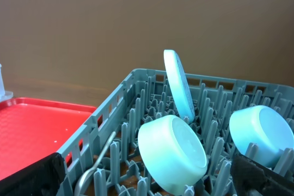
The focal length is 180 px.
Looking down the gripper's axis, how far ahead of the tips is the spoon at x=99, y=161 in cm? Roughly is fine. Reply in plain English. That'd be 16 cm.
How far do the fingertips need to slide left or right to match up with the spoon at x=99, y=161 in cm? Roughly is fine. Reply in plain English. 9 cm to the left.
